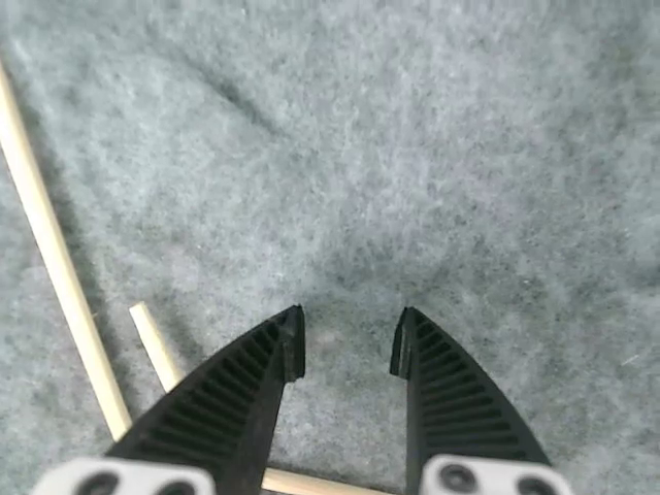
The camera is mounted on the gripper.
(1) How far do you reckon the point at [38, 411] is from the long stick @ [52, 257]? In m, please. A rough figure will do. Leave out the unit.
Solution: 0.05
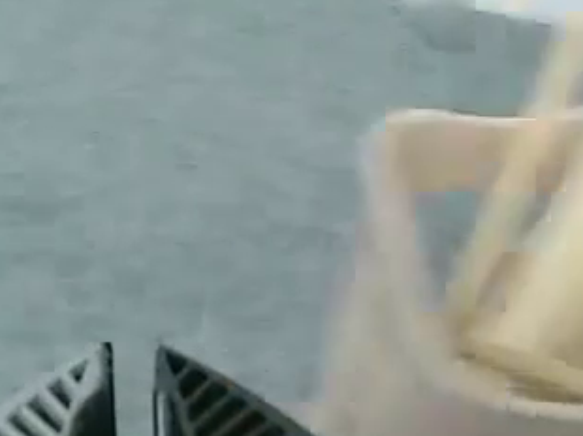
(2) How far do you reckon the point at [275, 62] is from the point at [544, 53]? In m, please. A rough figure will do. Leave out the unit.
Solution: 0.13
